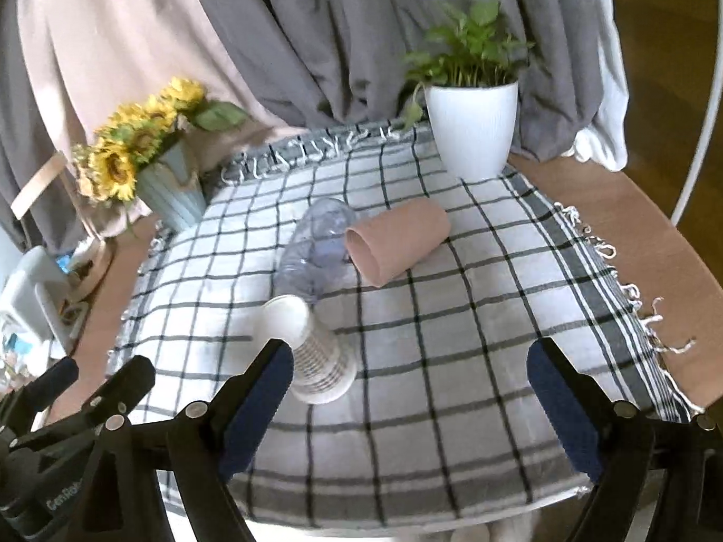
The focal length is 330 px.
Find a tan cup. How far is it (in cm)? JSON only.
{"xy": [385, 244], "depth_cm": 33.3}
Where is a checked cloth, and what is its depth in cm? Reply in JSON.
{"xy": [441, 432], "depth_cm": 24.7}
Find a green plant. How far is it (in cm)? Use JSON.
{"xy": [476, 54], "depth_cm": 35.6}
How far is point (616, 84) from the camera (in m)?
0.410
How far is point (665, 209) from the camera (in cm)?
39.2
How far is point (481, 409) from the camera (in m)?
0.256
